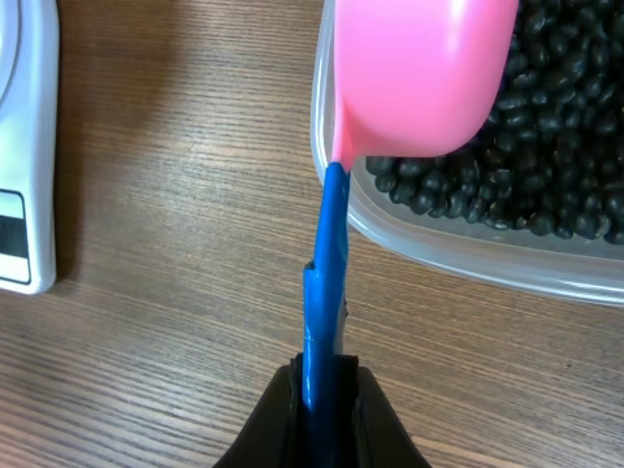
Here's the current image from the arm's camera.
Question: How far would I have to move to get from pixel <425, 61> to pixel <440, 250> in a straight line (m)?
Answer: 0.058 meters.

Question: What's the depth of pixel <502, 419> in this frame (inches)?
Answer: 7.7 inches.

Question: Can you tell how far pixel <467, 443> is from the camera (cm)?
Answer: 20.1 centimeters.

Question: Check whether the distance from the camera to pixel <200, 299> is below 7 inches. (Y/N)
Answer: N.

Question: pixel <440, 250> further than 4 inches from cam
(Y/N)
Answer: Y.

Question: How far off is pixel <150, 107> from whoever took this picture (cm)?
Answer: 23.5 centimeters.

